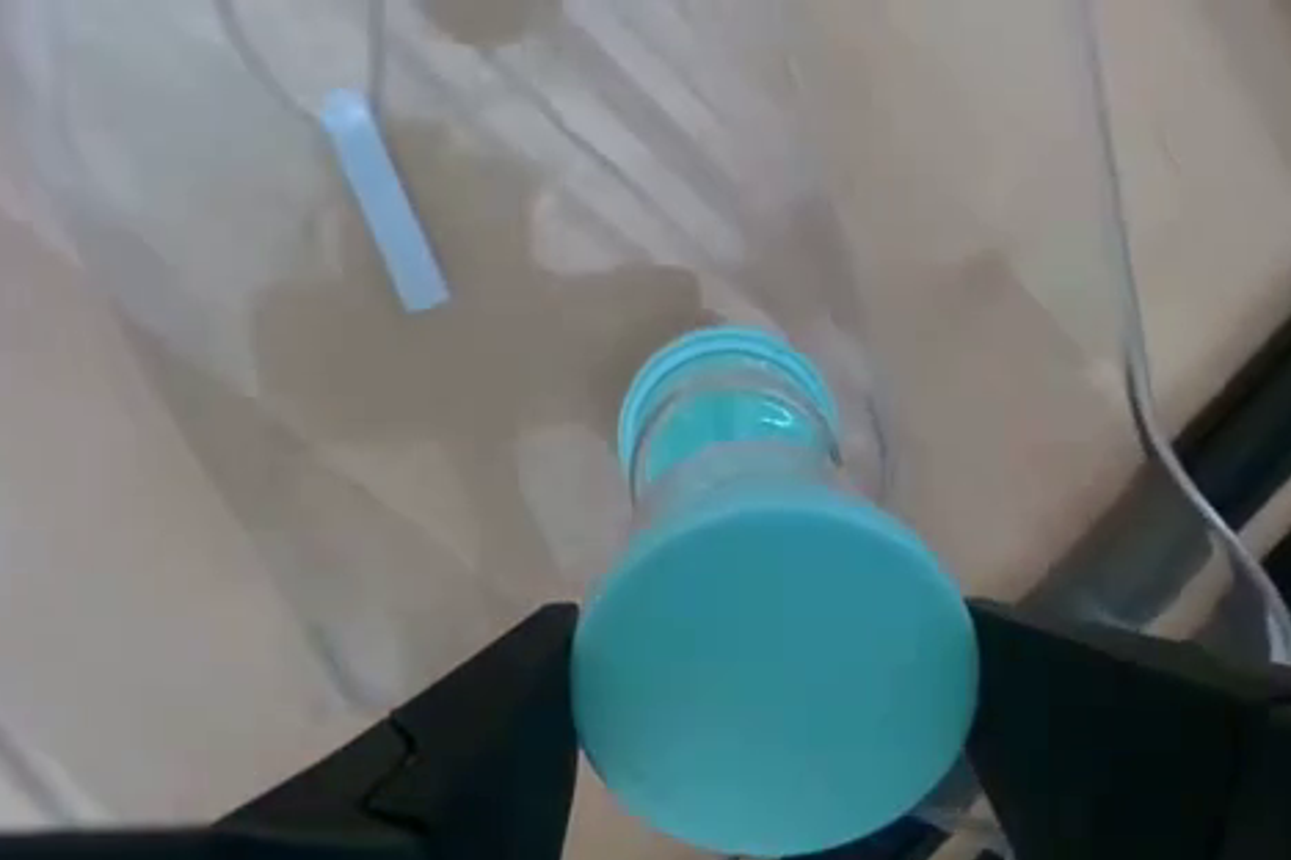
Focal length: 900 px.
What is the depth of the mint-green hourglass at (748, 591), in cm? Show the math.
Real size ≈ 3.6 cm
Edges: (614, 565), (974, 637)
Size in pixels = √((974 - 614)² + (637 - 565)²) = 367 px
Distance from the camera = focal length × real size / size in pixels = 900 × 3.6 / 367 = 8.8 cm
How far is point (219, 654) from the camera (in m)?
0.198
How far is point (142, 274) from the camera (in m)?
0.173
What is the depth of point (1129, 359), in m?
0.232
